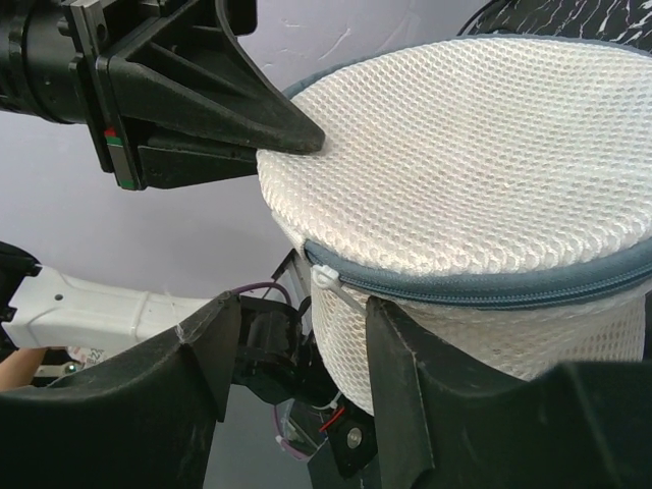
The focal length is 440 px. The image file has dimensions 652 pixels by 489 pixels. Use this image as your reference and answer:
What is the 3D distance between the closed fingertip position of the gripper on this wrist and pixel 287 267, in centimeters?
61.7

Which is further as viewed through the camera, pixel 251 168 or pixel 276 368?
pixel 276 368

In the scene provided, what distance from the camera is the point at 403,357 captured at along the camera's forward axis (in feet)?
0.282

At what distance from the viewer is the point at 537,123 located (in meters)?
0.159

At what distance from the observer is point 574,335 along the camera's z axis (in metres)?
0.129

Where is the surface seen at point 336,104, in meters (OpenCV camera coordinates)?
(0.004, -0.060, 0.190)

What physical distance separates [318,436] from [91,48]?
1.423ft

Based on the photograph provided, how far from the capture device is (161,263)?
705 millimetres

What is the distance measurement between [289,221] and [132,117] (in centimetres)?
8.8

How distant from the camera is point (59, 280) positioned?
40.5cm

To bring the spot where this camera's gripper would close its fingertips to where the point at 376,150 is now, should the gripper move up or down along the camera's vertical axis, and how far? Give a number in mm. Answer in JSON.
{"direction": "up", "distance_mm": 55}

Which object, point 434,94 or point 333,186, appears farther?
point 434,94

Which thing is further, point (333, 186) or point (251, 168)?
point (251, 168)

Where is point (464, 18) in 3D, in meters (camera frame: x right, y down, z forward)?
(0.201, -0.329, 0.644)

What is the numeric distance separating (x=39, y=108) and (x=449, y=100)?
18.5 centimetres

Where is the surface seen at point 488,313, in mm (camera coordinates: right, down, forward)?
(44, 18, 118)

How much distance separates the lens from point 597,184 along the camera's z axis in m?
0.129

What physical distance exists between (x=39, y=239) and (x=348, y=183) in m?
0.652

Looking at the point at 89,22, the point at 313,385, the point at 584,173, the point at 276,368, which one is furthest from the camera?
the point at 313,385

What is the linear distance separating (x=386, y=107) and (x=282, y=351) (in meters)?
0.279

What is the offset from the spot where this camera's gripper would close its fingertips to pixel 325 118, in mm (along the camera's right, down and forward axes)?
(9, -71, 35)

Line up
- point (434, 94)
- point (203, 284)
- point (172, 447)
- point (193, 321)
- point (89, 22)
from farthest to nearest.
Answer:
point (203, 284), point (434, 94), point (89, 22), point (193, 321), point (172, 447)

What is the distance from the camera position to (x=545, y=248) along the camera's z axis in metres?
0.114

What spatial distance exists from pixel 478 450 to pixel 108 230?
2.300 feet

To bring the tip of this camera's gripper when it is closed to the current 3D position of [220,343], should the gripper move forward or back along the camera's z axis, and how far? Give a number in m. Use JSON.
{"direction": "back", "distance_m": 0.034}

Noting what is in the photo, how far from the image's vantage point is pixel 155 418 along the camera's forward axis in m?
0.070

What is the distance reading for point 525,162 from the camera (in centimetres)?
14.7
